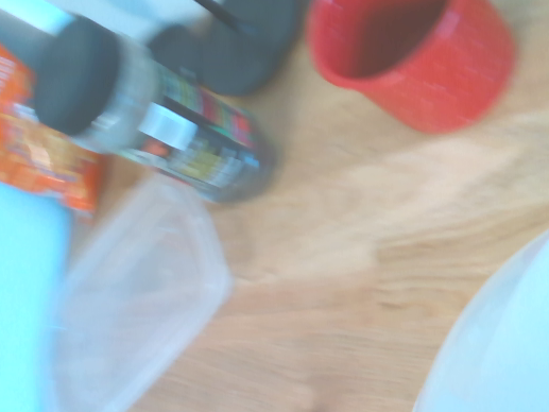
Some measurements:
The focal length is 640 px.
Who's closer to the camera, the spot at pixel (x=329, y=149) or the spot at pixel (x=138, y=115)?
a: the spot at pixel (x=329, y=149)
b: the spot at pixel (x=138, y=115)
b
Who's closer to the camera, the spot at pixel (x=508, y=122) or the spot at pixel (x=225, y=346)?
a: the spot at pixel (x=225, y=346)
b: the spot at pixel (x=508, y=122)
b
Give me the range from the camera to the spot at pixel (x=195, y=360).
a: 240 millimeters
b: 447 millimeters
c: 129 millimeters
b
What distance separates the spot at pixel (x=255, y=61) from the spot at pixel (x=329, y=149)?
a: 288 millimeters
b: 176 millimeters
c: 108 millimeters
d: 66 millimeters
c
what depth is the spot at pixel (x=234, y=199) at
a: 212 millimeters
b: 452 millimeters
b
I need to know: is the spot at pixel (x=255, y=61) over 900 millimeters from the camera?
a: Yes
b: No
b
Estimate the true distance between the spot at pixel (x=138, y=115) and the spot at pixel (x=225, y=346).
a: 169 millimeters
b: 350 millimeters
a
